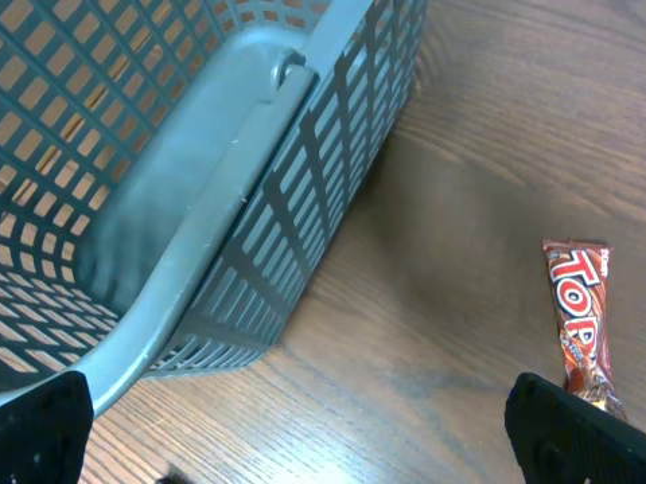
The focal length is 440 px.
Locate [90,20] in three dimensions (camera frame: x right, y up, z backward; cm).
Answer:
(-19.8, 18.9, -35.8)

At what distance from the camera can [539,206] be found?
413 millimetres

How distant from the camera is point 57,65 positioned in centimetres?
34.9

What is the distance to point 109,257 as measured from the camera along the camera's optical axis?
42.6 cm

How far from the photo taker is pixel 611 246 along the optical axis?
0.391 metres

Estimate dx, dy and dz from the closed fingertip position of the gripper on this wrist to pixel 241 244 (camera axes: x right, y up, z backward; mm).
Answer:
(-30, 33, -102)

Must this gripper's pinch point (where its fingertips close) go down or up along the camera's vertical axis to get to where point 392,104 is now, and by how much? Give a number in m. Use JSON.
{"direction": "up", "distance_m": 0.150}

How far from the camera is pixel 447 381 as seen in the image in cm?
36.9

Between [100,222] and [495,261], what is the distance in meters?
0.386

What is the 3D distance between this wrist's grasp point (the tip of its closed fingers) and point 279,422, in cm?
30.7

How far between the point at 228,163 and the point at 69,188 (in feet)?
1.065

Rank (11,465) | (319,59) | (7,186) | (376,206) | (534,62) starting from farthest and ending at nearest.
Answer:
(534,62) → (376,206) → (7,186) → (319,59) → (11,465)

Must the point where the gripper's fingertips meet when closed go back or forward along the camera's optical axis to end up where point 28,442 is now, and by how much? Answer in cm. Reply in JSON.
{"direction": "back", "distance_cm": 2.0}

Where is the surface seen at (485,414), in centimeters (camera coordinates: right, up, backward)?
(12.9, -13.9, -35.7)

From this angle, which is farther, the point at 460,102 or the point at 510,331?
the point at 460,102

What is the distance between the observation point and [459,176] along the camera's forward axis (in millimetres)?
434

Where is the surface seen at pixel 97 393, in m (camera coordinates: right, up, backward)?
(-0.068, -0.046, -0.127)

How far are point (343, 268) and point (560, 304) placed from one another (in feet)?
0.593

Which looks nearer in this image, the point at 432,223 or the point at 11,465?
the point at 11,465

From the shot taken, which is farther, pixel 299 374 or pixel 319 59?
pixel 299 374

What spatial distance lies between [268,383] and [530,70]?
0.412m

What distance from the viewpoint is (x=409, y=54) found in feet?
1.168

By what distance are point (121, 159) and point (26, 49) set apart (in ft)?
0.438

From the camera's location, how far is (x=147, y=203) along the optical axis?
442mm

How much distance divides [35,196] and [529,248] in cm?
44.1

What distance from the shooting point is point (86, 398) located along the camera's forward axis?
0.098 metres

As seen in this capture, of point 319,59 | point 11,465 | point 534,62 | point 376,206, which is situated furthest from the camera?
point 534,62
